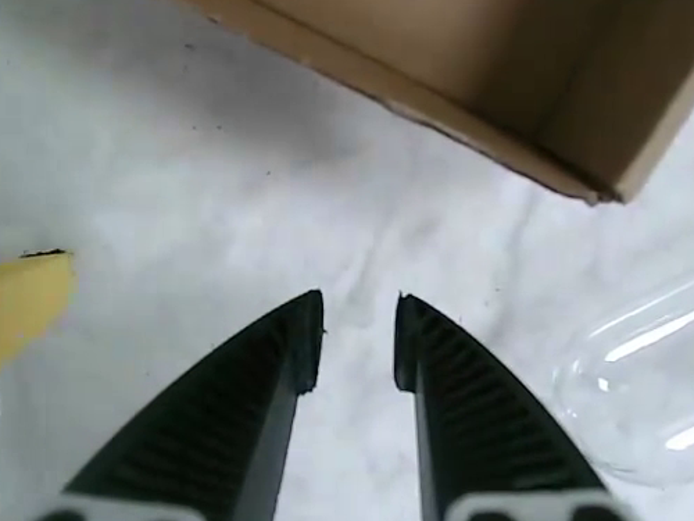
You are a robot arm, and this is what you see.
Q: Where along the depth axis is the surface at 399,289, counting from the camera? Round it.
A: Roughly 17 cm.
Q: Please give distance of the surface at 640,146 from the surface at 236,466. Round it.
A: Roughly 8 cm.
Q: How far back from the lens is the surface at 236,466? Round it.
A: Roughly 9 cm.
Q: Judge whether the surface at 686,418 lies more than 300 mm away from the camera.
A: No.
